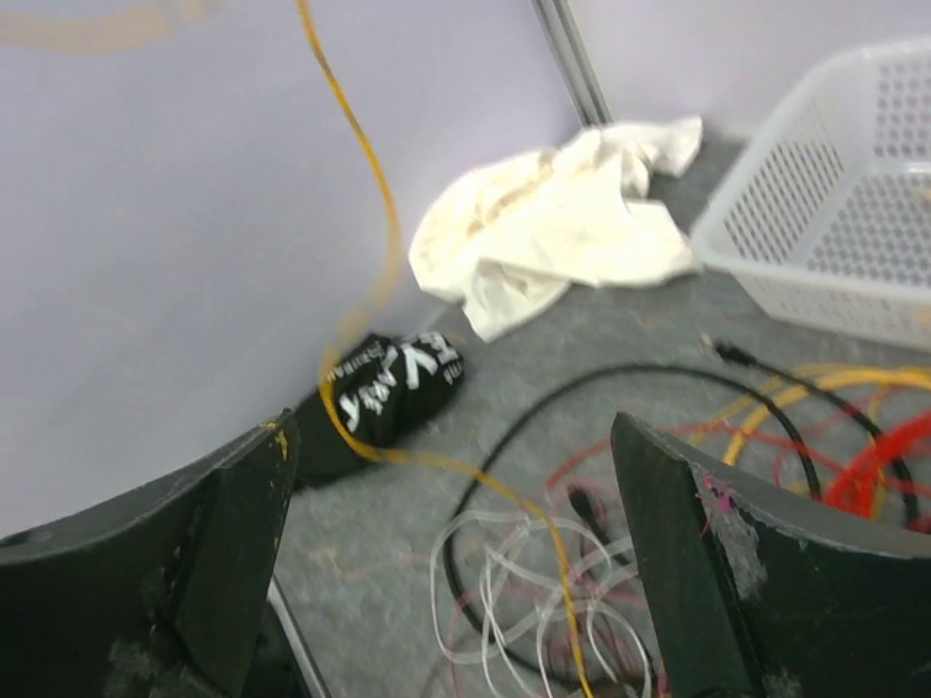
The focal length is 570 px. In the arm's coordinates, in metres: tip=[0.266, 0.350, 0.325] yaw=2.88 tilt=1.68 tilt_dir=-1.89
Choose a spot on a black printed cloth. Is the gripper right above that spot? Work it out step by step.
Black printed cloth: at (393, 381)
Where the gripper would land: below the image
Offset right in the image ≈ -0.208 m
Offset up in the image ≈ 0.317 m
Image right, in the arm's axes = (cos(yaw), sin(yaw)) = (cos(2.88), sin(2.88)) = (-0.966, 0.259)
Image up, in the arm's axes = (-sin(yaw), cos(yaw)) = (-0.259, -0.966)
Move = offset right · image right + offset up · image up = -0.208 · (-0.966, 0.259) + 0.317 · (-0.259, -0.966) = (0.119, -0.360) m
Goal = tip + move = (0.266, 0.350) + (0.119, -0.360) = (0.385, -0.010) m
Distance to move = √(0.119² + (-0.360)²) = 0.379 m
Lined up (within 0.02 m)? 0.379 ≥ 0.02, so no
